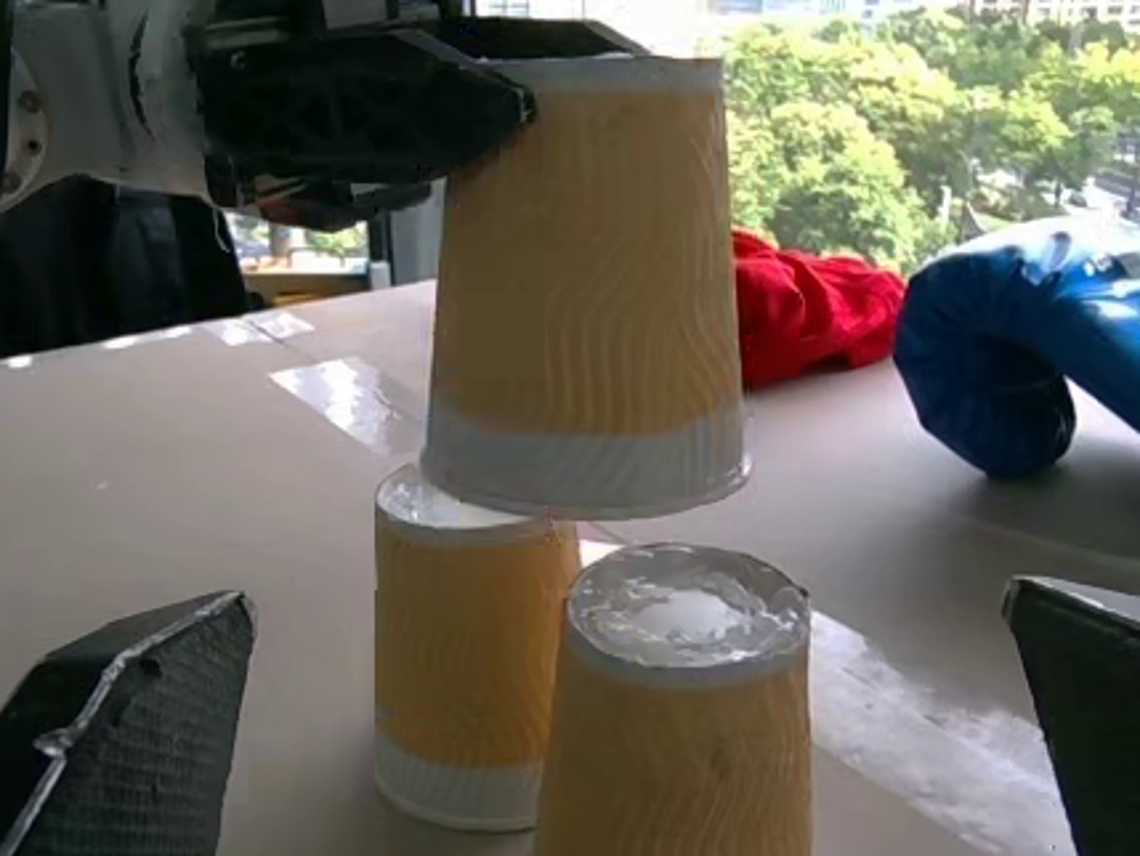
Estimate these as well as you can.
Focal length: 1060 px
* **the top cup at (588,330) - width:** 6.5 centimeters
* **length estimate for the top cup at (588,330):** 9.4 centimeters
